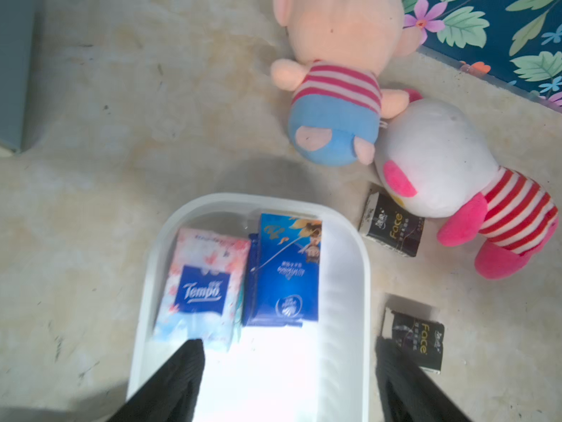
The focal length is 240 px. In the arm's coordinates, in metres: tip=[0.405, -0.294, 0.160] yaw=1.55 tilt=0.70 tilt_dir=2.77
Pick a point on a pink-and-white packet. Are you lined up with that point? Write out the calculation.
Pink-and-white packet: pixel (202, 285)
Spot straight below the gripper: (264, 312)
Error right in the picture ≈ -0.042 m
Error up in the picture ≈ 0.018 m
Picture right, in the arm's axes = (cos(yaw), sin(yaw)) = (cos(1.55), sin(1.55)) = (0.021, 1.000)
Picture up, in the arm's axes = (-sin(yaw), cos(yaw)) = (-1.000, 0.021)
Move = error right × picture right + error up × picture up = -0.042 × (0.021, 1.000) + 0.018 × (-1.000, 0.021) = (-0.019, -0.042) m
Goal = tip + move = (0.405, -0.294) + (-0.019, -0.042) = (0.386, -0.336) m
Length of the move = √((-0.019)² + (-0.042)²) = 0.046 m
Lined up (within 0.02 m)? 0.046 ≥ 0.02, so no
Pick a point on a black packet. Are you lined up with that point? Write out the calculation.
Black packet: pixel (391, 226)
Spot straight below the gripper: (264, 312)
Error right in the picture ≈ 0.139 m
Error up in the picture ≈ 0.067 m
Picture right, in the arm's axes = (cos(yaw), sin(yaw)) = (cos(1.55), sin(1.55)) = (0.021, 1.000)
Picture up, in the arm's axes = (-sin(yaw), cos(yaw)) = (-1.000, 0.021)
Move = error right × picture right + error up × picture up = 0.139 × (0.021, 1.000) + 0.067 × (-1.000, 0.021) = (-0.064, 0.140) m
Goal = tip + move = (0.405, -0.294) + (-0.064, 0.140) = (0.341, -0.154) m
Length of the move = √((-0.064)² + 0.140²) = 0.154 m
Lined up (within 0.02 m)? 0.154 ≥ 0.02, so no
